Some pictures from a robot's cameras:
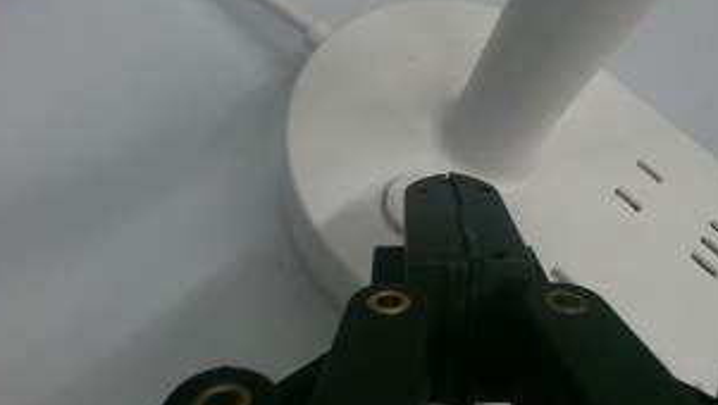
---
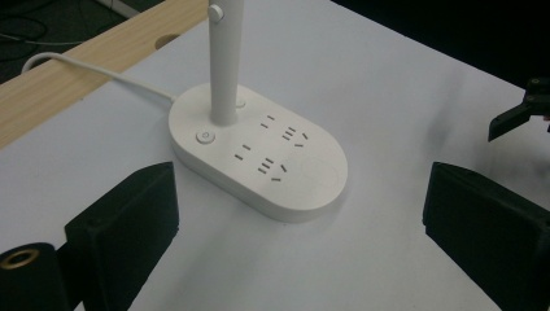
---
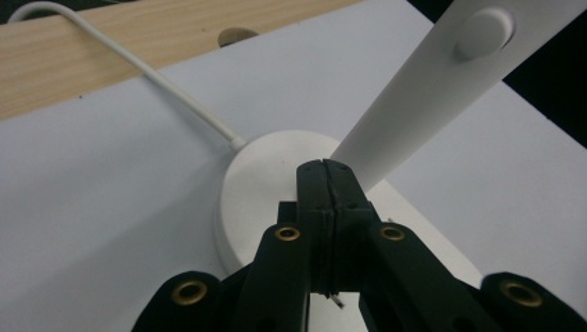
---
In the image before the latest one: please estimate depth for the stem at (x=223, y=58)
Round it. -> 20cm
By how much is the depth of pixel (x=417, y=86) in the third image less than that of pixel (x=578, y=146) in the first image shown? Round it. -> 5cm
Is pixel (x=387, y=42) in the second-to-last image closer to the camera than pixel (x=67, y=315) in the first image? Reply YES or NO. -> NO
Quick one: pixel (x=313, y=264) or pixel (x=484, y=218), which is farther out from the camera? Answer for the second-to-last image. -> pixel (x=313, y=264)
